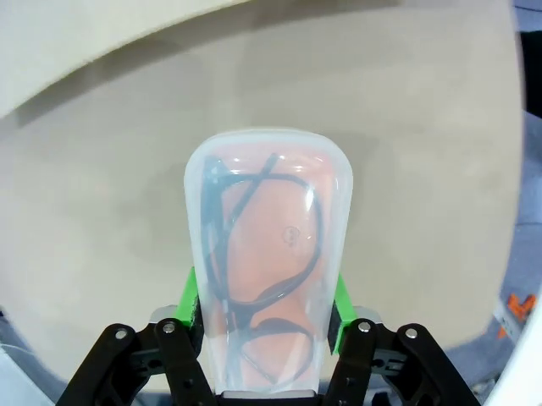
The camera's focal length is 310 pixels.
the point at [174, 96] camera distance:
0.18 meters
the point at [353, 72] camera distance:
0.17 meters
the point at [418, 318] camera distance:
0.26 meters
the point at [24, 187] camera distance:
0.21 meters
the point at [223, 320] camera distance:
0.12 meters
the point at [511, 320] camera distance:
0.48 meters
